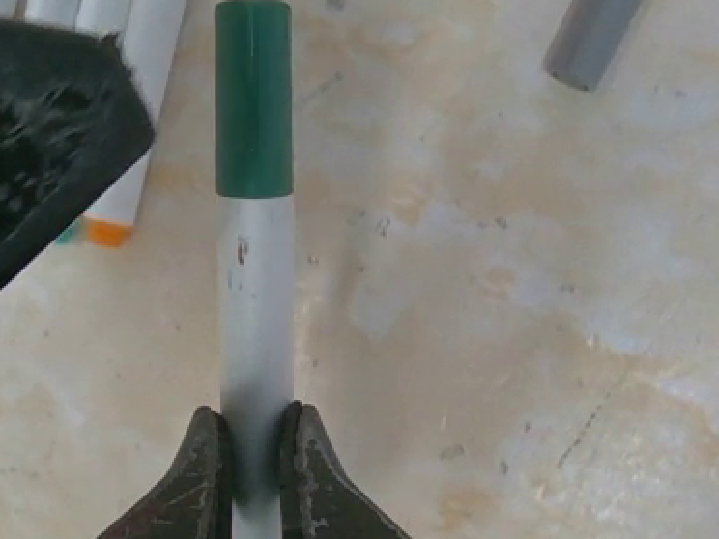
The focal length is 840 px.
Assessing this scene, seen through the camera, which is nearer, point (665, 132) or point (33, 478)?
point (665, 132)

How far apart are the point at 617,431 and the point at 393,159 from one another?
8.6 cm

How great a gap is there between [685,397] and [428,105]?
0.305 ft

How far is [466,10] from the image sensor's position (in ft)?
0.67

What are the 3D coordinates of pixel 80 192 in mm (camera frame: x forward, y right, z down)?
(82, -28, -8)

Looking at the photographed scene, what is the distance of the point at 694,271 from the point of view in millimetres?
203

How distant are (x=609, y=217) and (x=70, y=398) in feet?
0.48

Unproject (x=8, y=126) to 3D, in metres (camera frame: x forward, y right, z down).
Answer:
(0.074, -0.032, -0.013)

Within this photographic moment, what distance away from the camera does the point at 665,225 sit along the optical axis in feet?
0.66

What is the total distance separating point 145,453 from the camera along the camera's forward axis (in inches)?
8.57

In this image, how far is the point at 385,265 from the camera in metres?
0.21

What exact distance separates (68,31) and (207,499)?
0.176 feet

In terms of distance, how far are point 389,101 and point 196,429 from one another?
10.9cm

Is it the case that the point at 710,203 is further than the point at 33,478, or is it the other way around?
the point at 33,478

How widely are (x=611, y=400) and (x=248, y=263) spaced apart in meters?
0.11

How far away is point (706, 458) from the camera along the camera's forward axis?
205mm

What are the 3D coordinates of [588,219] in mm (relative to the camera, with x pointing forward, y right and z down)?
(204, 54, -12)

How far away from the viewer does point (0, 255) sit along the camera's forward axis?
0.08 m

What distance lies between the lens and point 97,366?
217 mm

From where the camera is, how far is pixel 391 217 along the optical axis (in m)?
0.21
